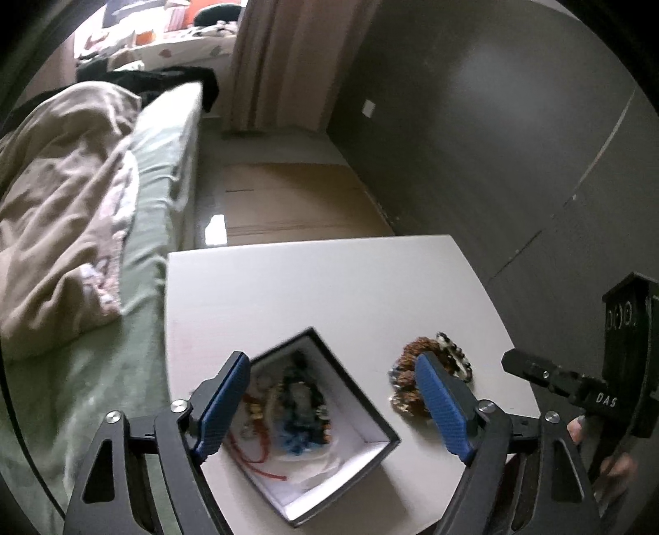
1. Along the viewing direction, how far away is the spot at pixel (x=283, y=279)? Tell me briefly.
About 10.9 inches.
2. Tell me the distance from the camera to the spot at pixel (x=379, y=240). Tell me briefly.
The depth is 14.0 inches.
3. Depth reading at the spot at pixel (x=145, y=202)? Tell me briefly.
The camera is 11.6 inches from the spot at pixel (x=145, y=202).
